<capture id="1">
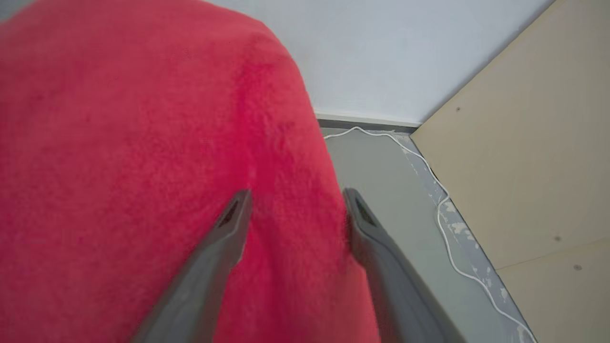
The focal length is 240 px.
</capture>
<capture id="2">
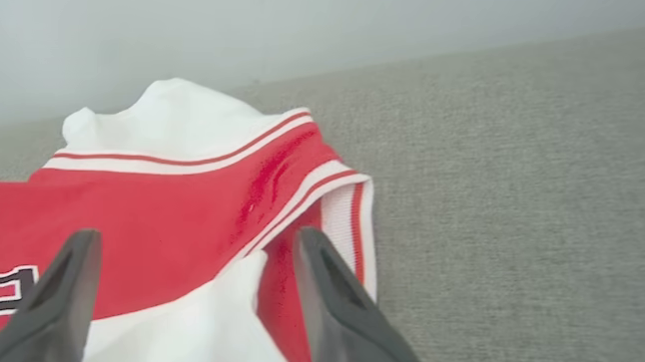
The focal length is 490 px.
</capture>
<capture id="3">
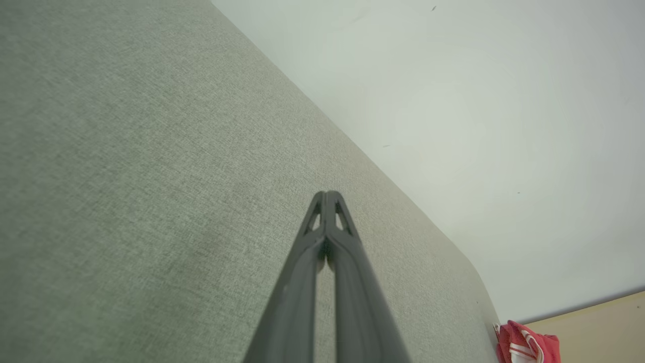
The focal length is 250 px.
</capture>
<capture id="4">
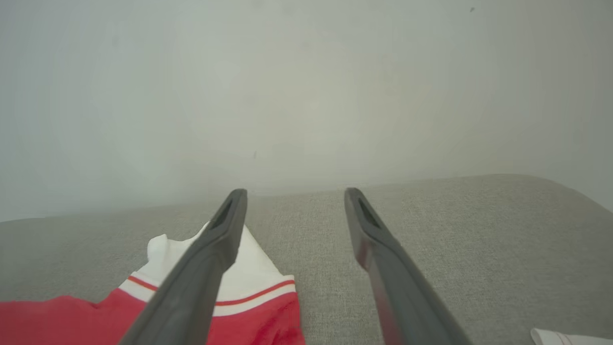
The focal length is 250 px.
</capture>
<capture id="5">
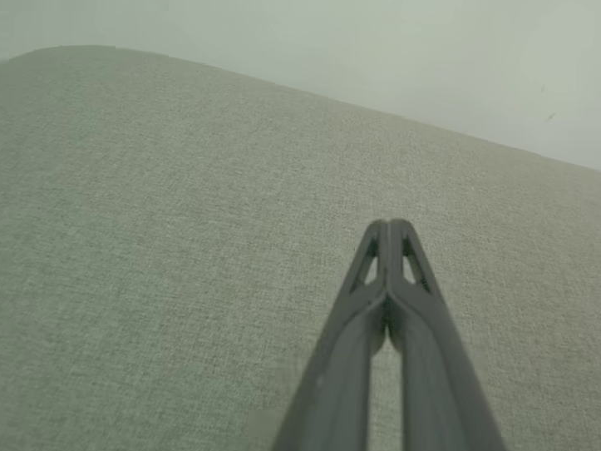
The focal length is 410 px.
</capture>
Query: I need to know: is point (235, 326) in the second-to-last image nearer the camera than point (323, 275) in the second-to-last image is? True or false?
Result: true
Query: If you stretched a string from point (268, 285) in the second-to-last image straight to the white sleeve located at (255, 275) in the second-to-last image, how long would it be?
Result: 1.5 cm
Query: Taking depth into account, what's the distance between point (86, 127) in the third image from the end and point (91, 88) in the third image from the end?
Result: 2.9 cm
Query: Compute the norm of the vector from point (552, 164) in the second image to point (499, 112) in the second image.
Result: 3.6 cm
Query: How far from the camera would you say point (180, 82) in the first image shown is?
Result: 14.1 cm
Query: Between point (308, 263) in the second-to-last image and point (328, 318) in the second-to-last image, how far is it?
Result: 4.9 cm
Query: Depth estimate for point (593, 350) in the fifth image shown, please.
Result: 20.4 cm
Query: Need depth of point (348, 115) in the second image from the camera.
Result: 24.0 cm
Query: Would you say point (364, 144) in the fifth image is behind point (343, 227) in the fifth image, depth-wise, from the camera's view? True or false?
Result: true
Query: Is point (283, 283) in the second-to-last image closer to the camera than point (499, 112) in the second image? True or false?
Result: true
